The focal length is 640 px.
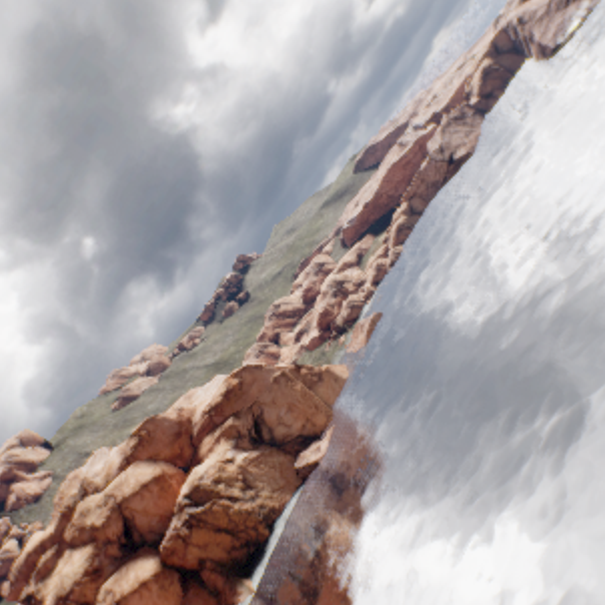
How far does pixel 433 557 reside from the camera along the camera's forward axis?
57687mm

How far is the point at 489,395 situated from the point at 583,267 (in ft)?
53.4

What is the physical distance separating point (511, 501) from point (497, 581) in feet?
23.0

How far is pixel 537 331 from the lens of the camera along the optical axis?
66.8 m

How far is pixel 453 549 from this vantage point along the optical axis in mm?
55638

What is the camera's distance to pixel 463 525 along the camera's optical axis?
186 ft

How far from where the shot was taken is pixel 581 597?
1569 inches

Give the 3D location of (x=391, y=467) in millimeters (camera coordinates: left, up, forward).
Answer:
(-10860, -20335, 78723)

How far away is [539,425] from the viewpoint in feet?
183

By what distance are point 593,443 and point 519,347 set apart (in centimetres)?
2109

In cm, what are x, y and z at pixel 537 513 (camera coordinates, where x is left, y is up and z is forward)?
(-1769, -1597, 4864)

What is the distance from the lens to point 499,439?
6021 centimetres

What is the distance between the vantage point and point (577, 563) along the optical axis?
41.9 metres

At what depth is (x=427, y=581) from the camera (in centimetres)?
5615

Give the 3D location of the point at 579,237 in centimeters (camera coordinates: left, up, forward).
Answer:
(-3063, 713, 7181)

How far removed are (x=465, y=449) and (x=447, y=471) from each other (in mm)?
2965

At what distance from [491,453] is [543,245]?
3104cm

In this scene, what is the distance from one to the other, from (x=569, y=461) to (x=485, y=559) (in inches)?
402
